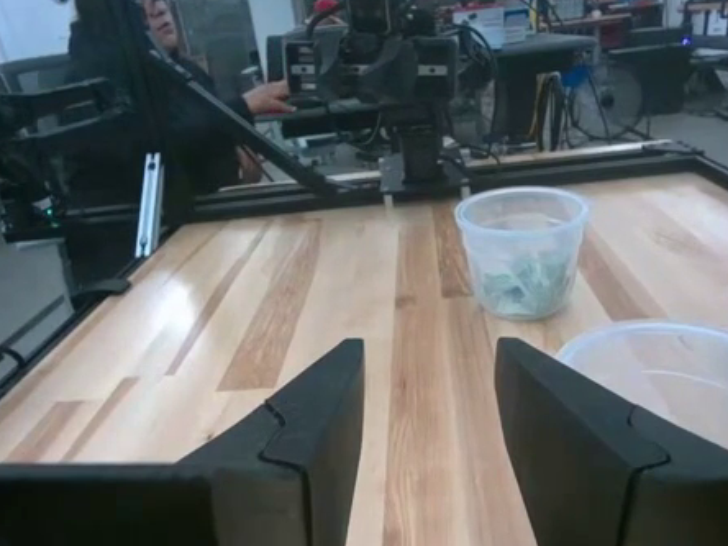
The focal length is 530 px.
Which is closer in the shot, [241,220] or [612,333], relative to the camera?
[612,333]

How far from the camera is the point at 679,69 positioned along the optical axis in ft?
11.907

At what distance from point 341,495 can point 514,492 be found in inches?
9.37

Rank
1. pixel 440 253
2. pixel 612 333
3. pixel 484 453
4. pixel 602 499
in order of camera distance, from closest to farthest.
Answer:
pixel 602 499, pixel 612 333, pixel 484 453, pixel 440 253

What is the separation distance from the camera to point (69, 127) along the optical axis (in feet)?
2.455

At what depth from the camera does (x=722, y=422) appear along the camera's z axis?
242 millimetres

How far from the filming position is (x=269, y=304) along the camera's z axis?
52.8 cm

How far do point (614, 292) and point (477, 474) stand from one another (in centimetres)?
23.9

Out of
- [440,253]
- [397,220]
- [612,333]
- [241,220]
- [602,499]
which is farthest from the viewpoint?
[241,220]

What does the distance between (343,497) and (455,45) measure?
21.01 inches

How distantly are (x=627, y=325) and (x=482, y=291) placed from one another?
0.636 feet

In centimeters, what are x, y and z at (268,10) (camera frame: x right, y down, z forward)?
(-65.5, -179.5, 363.8)

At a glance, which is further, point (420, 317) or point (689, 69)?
point (689, 69)

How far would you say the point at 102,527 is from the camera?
1.48 inches

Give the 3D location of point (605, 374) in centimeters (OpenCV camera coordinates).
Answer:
(12.0, 5.0, 25.9)

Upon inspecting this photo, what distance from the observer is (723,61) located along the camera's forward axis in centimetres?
379.5

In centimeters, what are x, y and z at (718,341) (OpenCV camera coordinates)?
(16.0, 3.1, 23.3)

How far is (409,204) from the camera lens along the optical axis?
0.734 m

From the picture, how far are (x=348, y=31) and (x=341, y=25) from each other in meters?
0.022

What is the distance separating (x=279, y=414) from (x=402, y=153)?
67.9cm

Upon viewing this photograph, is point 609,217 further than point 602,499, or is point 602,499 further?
point 609,217

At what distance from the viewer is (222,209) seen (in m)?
0.789

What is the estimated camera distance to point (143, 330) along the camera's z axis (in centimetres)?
51.6
